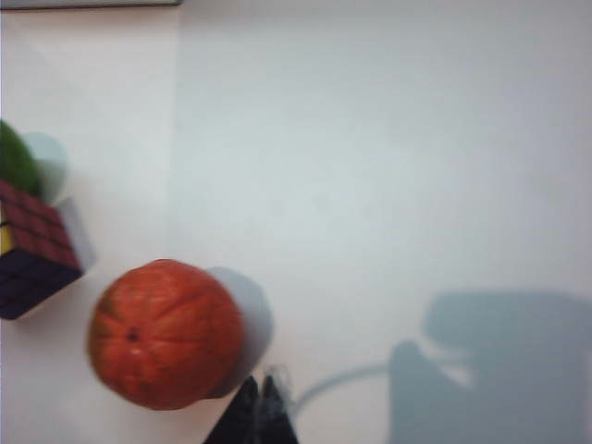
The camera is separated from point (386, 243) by 25.4 cm.
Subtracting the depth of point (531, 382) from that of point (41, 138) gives 12.2 cm.
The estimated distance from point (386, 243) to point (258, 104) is 14.0 cm.
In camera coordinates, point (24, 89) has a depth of 35.9 cm.
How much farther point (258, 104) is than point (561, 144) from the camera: 5.2 cm.
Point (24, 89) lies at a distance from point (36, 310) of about 19.9 cm.
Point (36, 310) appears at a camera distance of 28.0 cm.
